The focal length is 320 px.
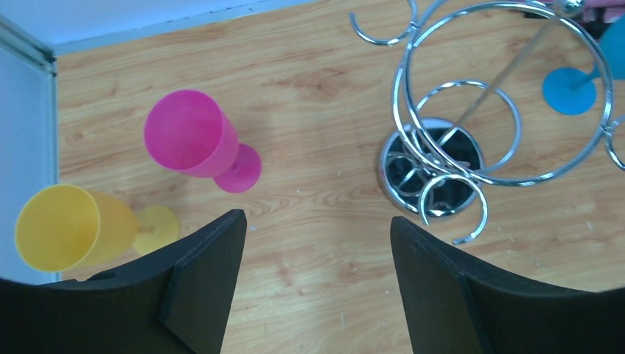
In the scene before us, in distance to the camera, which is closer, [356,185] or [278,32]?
[356,185]

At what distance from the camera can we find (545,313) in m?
0.048

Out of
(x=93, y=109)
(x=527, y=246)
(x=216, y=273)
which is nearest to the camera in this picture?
(x=216, y=273)

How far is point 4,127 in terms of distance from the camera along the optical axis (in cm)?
47.1

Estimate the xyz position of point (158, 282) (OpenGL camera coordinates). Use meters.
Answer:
(-0.036, -0.023, -0.072)

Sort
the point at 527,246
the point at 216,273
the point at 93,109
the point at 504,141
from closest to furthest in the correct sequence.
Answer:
the point at 216,273, the point at 527,246, the point at 504,141, the point at 93,109

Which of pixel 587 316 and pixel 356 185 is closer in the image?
pixel 587 316

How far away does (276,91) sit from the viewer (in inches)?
19.35

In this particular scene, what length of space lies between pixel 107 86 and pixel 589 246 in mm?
750

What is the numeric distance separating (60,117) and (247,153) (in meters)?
0.317

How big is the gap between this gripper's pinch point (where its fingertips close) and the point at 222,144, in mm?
193

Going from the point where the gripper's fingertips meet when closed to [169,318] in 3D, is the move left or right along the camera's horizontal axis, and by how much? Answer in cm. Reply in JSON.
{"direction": "left", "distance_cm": 3.5}

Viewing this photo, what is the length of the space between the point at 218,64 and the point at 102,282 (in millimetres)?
503

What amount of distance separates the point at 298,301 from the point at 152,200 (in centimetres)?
25.9

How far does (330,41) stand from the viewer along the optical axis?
0.504 m

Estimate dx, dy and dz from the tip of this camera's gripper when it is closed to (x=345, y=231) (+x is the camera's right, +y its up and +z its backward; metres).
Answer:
(0.038, -0.052, -0.293)

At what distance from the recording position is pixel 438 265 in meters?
0.090

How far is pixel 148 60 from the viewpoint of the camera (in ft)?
1.695

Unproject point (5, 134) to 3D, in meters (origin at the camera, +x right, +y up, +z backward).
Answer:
(-0.468, 0.068, -0.471)

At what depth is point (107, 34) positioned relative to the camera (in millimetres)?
543

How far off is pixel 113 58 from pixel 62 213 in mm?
314

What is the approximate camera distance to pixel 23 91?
51.4 cm

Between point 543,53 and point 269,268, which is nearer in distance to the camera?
point 269,268

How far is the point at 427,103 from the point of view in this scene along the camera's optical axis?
473 millimetres

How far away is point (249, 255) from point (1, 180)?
0.375 meters

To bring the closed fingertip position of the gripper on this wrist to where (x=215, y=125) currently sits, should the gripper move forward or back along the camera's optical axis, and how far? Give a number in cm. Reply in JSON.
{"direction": "forward", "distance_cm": 23.5}

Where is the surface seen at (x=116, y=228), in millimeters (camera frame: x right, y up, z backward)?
(-206, -49, -321)
